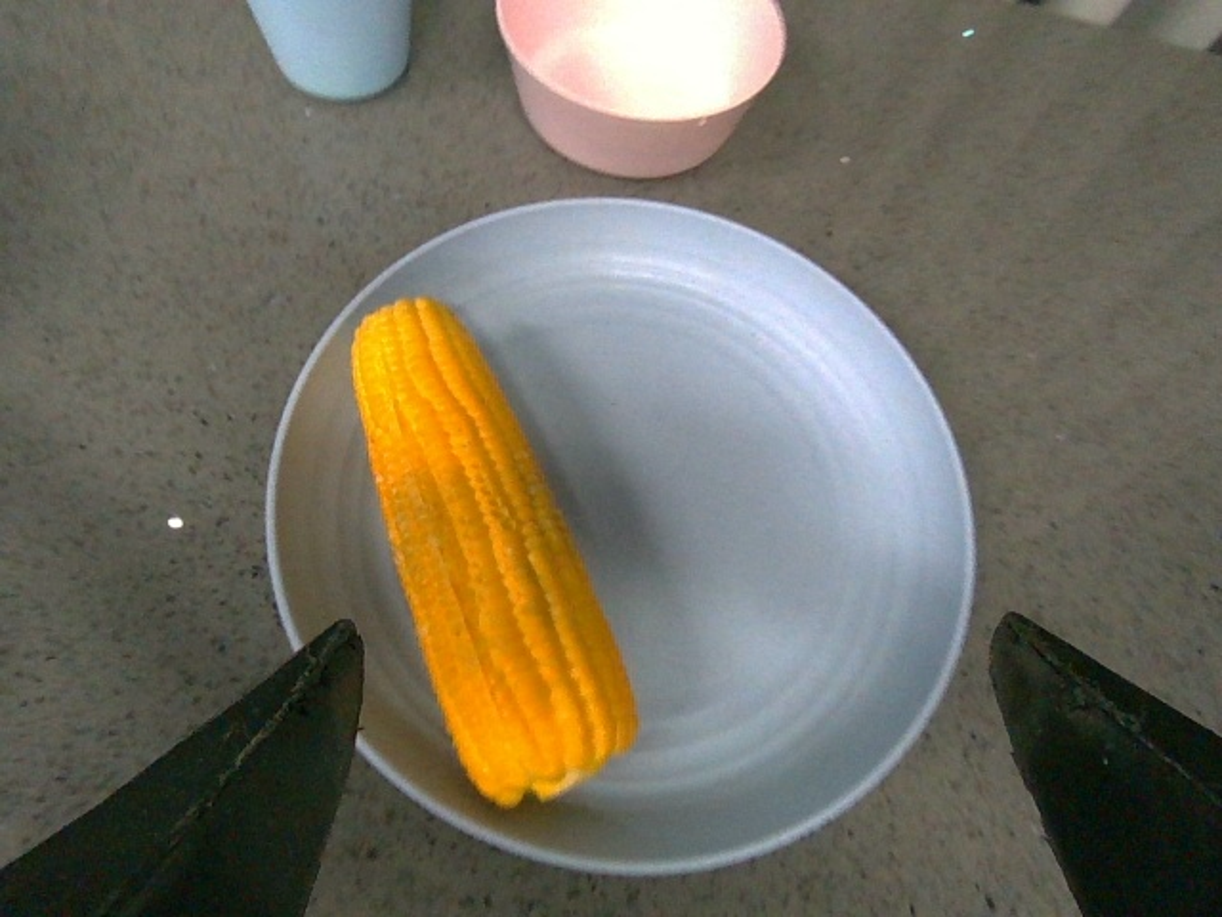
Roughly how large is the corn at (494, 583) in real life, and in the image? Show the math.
Physical size ≈ 15.2 cm
Edges: (393, 305), (568, 786)
Size in the image = √((568 - 393)² + (786 - 305)²) = 512 px
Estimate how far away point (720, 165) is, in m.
0.340
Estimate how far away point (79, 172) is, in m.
0.296
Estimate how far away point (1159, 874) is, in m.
0.074
